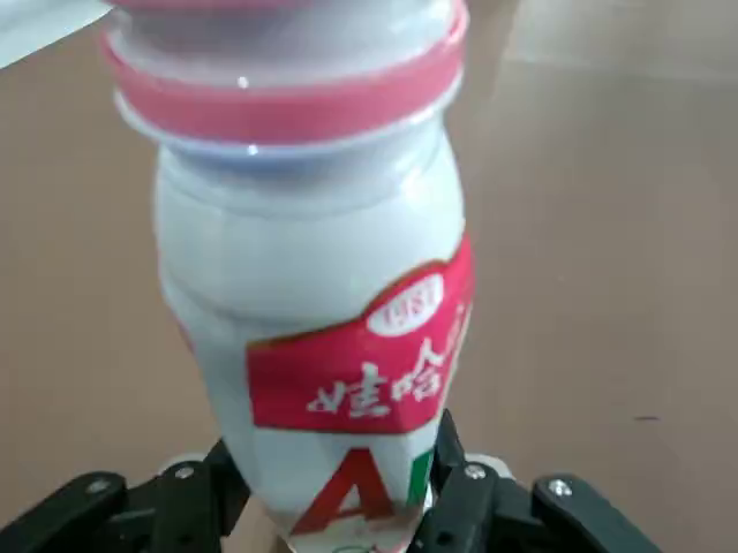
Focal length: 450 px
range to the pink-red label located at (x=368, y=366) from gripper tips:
10.0 cm
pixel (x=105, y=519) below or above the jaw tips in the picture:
below
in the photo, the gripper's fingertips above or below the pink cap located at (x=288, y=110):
below
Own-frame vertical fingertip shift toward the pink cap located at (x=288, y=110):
up
